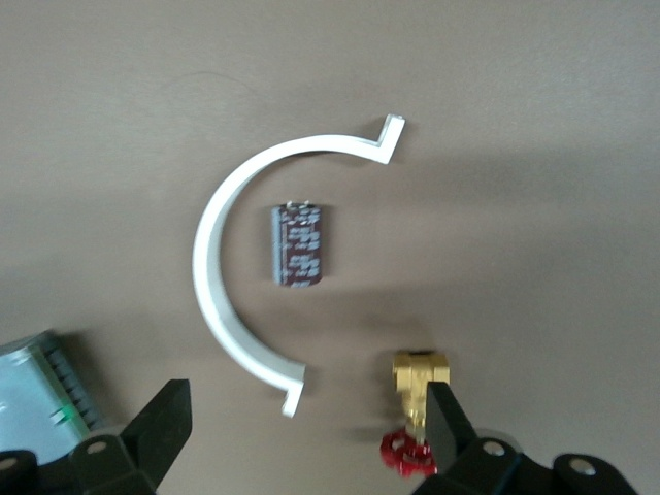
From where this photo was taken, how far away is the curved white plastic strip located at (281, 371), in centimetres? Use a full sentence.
Relative to the camera, the curved white plastic strip located at (281, 371) sits at a depth of 26.2 centimetres.

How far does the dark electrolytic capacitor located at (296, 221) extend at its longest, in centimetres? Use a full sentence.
The maximum extent of the dark electrolytic capacitor located at (296, 221) is roughly 4.9 centimetres.

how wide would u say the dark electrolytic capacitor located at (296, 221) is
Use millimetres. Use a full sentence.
From the image, the width of the dark electrolytic capacitor located at (296, 221) is estimated at 28 millimetres.

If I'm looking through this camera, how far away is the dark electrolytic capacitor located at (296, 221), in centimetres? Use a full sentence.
From where the picture was taken, the dark electrolytic capacitor located at (296, 221) is about 22.7 centimetres away.

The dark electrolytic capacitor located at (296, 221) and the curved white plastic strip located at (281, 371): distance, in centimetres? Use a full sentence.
The distance from the dark electrolytic capacitor located at (296, 221) to the curved white plastic strip located at (281, 371) is 10.3 centimetres.

